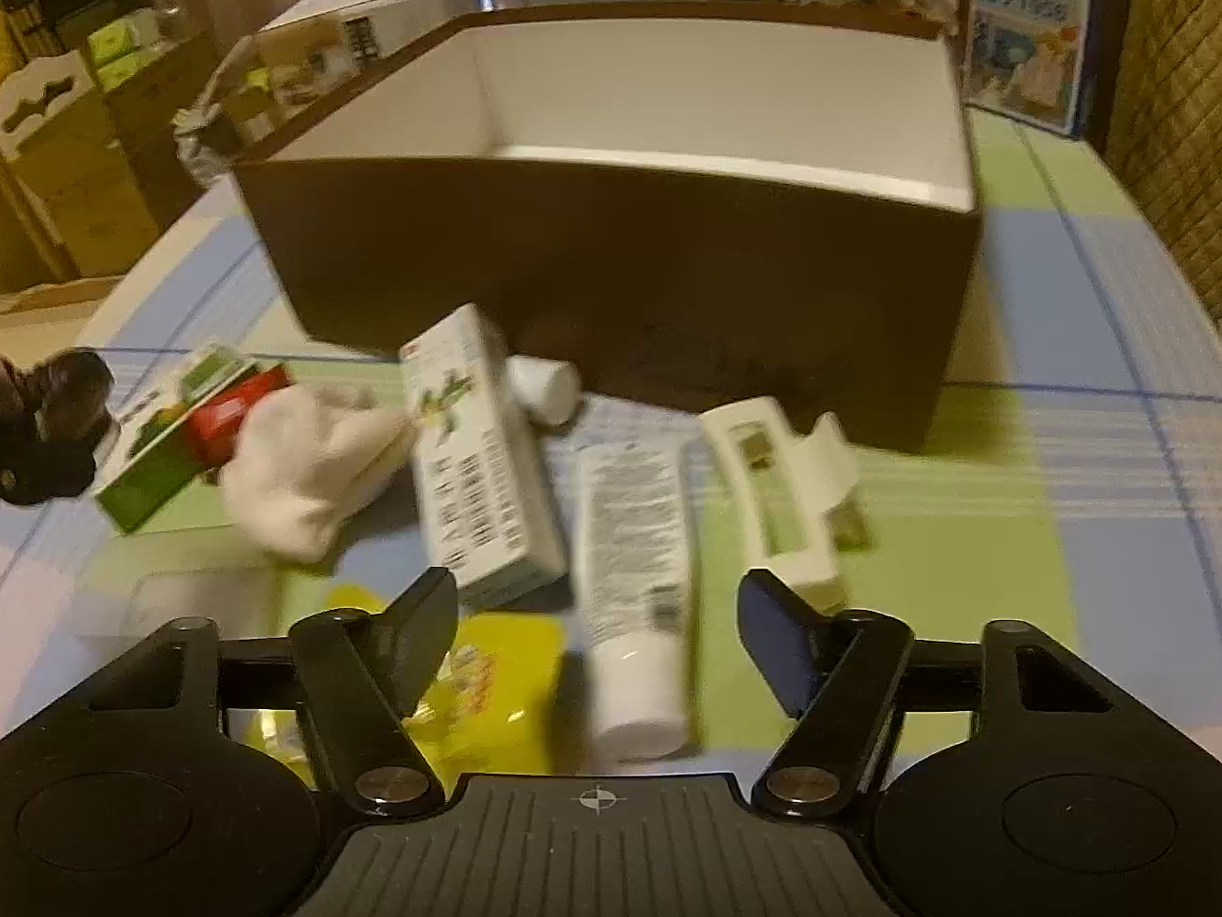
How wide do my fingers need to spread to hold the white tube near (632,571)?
~3.8 centimetres
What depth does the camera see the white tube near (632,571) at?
~24.0 centimetres
